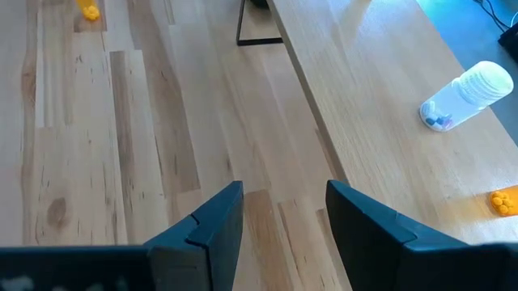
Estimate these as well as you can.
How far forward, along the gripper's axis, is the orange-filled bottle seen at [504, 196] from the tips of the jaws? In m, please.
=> 0.094m
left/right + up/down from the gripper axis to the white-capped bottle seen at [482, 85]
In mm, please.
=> 155mm to the right; 30mm up
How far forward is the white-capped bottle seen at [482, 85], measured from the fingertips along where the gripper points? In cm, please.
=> 10.6cm
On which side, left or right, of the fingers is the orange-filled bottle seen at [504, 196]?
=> Right
